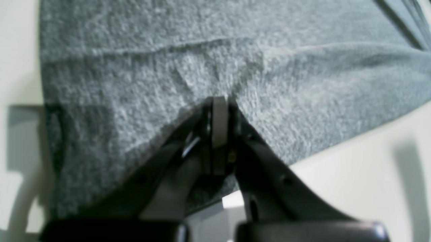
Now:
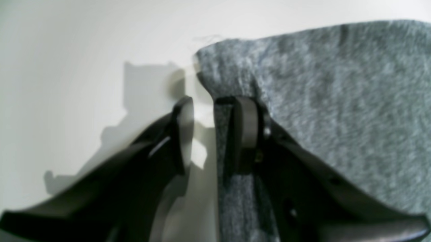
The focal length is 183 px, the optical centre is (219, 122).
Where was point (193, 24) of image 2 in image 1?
out of view
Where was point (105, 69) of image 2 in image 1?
out of view
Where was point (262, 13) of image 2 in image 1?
out of view
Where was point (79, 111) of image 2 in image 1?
out of view
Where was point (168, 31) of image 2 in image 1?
out of view
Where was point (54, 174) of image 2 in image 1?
out of view
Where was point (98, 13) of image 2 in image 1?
out of view
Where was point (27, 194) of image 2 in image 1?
out of view
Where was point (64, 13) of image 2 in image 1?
out of view
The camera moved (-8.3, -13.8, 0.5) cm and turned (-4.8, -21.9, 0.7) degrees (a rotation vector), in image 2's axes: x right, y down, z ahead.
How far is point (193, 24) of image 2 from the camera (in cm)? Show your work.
Match in image 1: out of view, so can't triangulate
Depth ~ 12.3 cm
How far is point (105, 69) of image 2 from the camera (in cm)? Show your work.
Match in image 1: out of view, so can't triangulate
Depth ~ 12.3 cm
